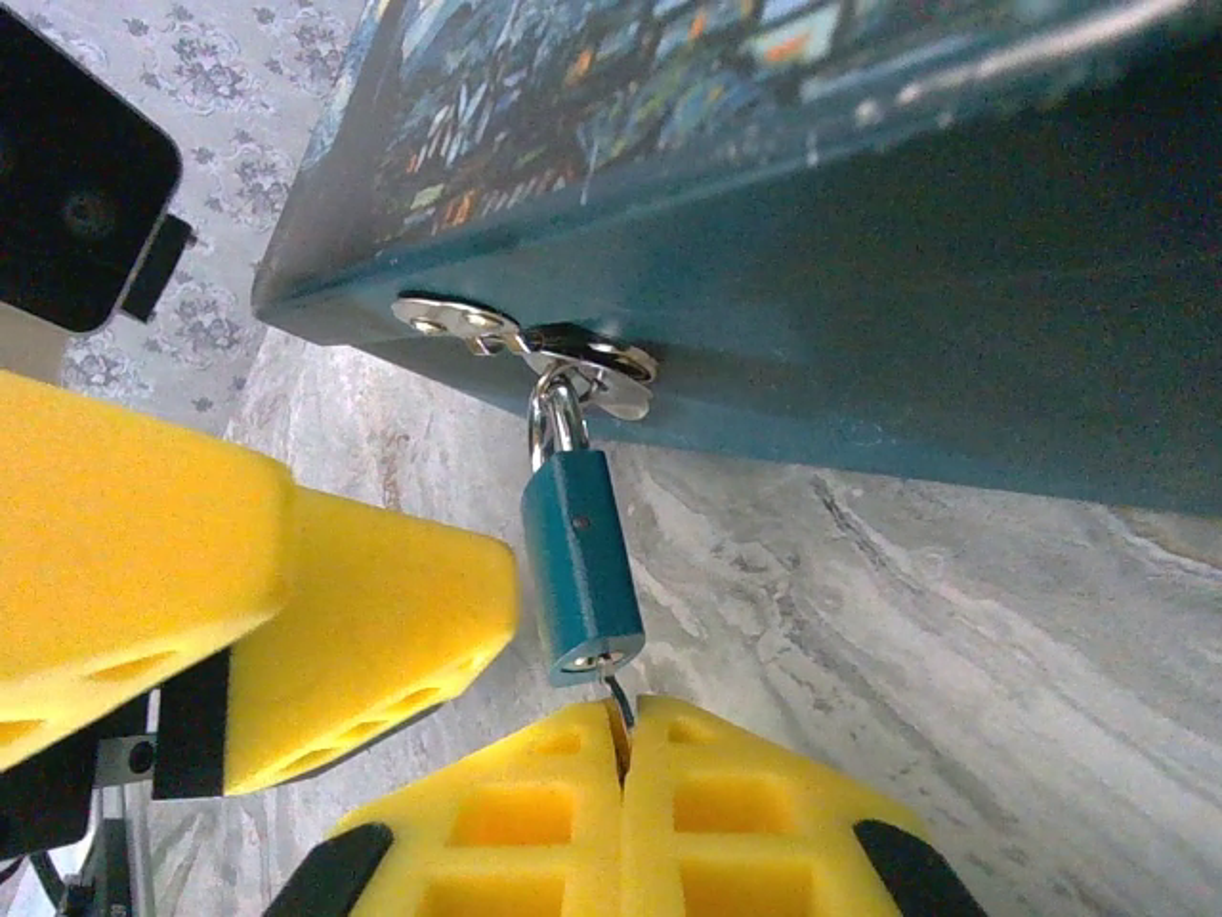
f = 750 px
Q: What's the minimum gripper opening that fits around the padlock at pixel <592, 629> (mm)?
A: Something like 12 mm.
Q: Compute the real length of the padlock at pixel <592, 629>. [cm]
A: Approximately 4.0 cm.
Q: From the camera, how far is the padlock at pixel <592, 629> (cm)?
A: Close to 8.5 cm.
